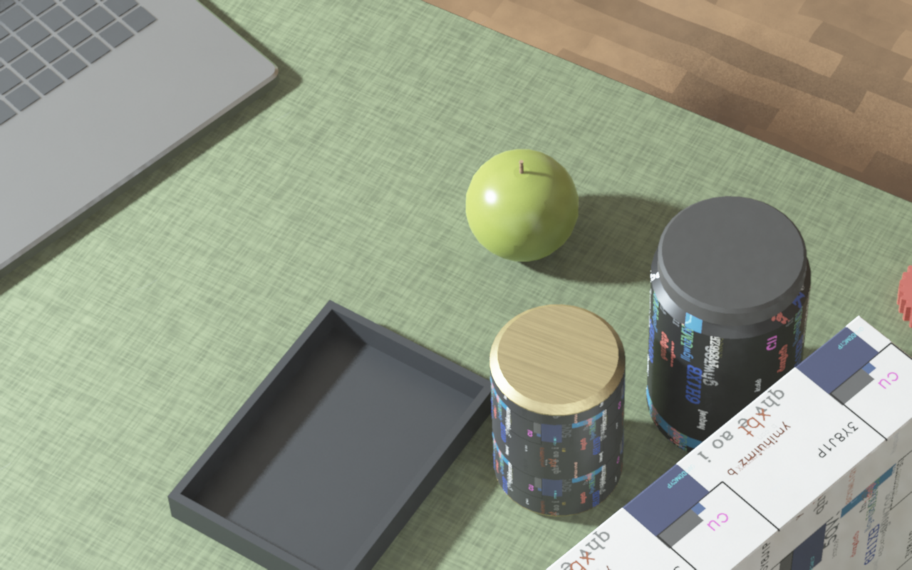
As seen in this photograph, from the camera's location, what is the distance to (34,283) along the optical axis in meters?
1.743

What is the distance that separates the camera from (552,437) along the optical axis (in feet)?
5.126

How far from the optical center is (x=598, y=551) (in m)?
1.268

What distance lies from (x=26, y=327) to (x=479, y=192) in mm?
284

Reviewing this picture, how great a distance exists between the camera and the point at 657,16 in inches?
108.81

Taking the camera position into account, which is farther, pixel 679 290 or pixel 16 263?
pixel 16 263

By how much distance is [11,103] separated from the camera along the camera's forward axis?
5.954 ft

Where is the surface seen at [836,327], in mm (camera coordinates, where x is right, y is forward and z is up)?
(225, 1705, -25)

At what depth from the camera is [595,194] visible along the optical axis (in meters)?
1.771

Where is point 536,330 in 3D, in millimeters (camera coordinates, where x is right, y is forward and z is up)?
(44, 1574, -25)

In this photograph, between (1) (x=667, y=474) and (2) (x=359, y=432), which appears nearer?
(1) (x=667, y=474)

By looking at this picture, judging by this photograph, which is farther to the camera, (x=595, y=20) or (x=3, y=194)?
(x=595, y=20)

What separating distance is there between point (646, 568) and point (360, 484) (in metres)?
0.407

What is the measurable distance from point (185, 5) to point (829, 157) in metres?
0.949

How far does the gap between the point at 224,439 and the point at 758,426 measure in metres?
0.434

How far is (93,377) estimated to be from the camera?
5.577 ft

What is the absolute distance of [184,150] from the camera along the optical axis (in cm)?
180.3
